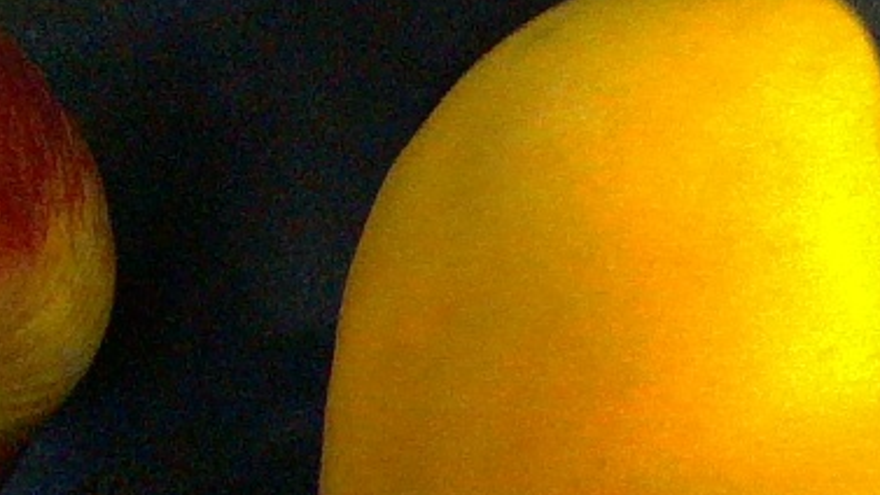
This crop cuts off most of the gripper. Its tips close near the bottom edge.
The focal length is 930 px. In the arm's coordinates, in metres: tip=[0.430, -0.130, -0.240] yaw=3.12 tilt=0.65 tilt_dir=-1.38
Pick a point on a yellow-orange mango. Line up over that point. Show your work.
Yellow-orange mango: at (640, 409)
Where the gripper would land: (491, 487)
Offset right in the image ~ 0.013 m
Offset up in the image ~ 0.009 m
Image right, in the arm's axes = (cos(yaw), sin(yaw)) = (cos(3.12), sin(3.12)) = (-1.000, 0.022)
Image up, in the arm's axes = (-sin(yaw), cos(yaw)) = (-0.022, -1.000)
Move = offset right * image right + offset up * image up = 0.013 * (-1.000, 0.022) + 0.009 * (-0.022, -1.000) = (-0.013, -0.009) m
Target = tip + move = (0.430, -0.130) + (-0.013, -0.009) = (0.417, -0.139) m
Length of the move = sqrt((-0.013)**2 + (-0.009)**2) = 0.016 m
Lined up to begin with (within 0.02 m)? 0.016 < 0.02, so yes
